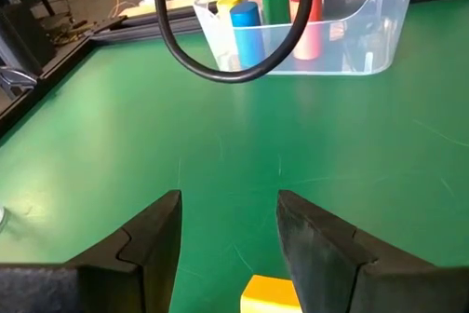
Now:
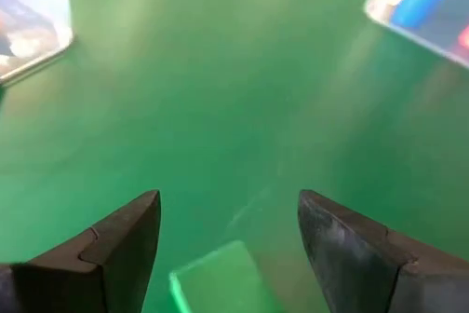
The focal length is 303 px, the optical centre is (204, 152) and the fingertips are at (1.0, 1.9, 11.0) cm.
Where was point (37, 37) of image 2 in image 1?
out of view
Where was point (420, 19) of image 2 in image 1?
[259, 57]
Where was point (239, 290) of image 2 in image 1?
out of view
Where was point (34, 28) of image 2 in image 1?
out of view
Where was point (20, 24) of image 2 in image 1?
out of view
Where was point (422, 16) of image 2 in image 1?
[257, 55]
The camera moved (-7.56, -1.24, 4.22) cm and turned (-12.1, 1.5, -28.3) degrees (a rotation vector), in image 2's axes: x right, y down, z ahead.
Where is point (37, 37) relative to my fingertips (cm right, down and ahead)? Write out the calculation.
Same point in image 1: out of view, so can't triangulate
Estimated depth ≈ 19.9 cm
Right of the camera = (x - centre x) * depth / focal length = (37 - 204) * 19.9 / 303 = -11.0 cm
Down from the camera = (y - centre y) * depth / focal length = (37 - 152) * 19.9 / 303 = -7.6 cm
From the fingertips = (right, down, depth) - fingertips = (-11.0, -7.6, 19.9) - (1.0, 1.9, 11.0) = (-12.0, -9.5, 8.9) cm
Is that point where the fingertips would close? no
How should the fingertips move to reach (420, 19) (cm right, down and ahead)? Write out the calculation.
Same point in image 1: (259, 57)
Lens distortion: small
Corrected for the turn = (259, 57) rotated by (12.1, -1.5, 28.3) degrees = (313, 24)
Disparity in x = 313 - 420 = -107 px
Pixels from centre = 313 - 204 = 109 px
Depth = (focal length * move right - pixels from centre * move ahead) / disparity = (303 * (-7.56) - 109 * 4.22) / (-107) = (-2290.68 - 459.98) / (-107) = -2750.66 / (-107) = 25.7 cm
Right of the camera ≈ 18.5 cm
Down from the camera ≈ -11.5 cm
From the fingertips = (right, down, depth) - fingertips = (18.5, -11.5, 25.7) - (1.0, 1.9, 11.0) = (17.5, -13.4, 14.7) cm
Is that point where the fingertips would close? no
